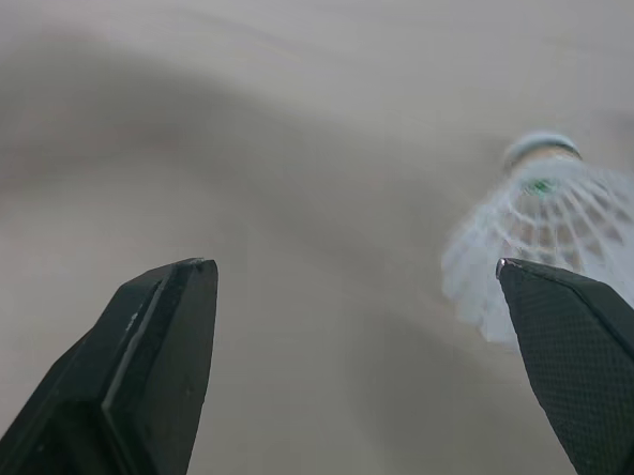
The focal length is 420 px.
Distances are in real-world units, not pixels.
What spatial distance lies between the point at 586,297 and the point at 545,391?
0.069 feet

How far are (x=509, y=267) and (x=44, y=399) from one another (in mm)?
91

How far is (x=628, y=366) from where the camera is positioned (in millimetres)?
61

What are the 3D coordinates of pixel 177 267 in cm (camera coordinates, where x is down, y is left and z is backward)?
(0.6, 2.7, -8.0)

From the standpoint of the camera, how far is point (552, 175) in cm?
14.2

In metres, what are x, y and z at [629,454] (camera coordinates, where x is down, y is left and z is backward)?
(0.031, -0.045, -0.060)

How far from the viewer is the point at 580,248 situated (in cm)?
13.3

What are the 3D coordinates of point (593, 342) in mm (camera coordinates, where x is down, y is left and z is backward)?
(17, -45, -68)

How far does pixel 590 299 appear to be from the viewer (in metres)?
0.07

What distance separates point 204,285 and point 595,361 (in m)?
0.07

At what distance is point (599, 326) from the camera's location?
0.07 m

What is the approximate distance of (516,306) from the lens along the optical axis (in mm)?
93

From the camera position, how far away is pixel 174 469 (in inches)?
2.59

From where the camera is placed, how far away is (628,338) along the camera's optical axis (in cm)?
6.3

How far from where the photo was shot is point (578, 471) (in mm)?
70
